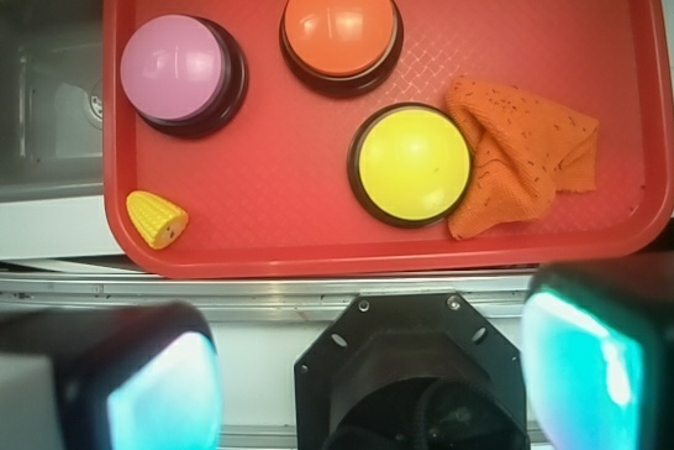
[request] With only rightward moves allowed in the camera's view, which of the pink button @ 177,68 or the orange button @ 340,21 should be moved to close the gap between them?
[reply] the pink button
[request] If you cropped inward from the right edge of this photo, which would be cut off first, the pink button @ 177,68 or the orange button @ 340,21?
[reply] the orange button
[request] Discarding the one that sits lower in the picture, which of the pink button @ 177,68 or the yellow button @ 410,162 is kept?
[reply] the pink button
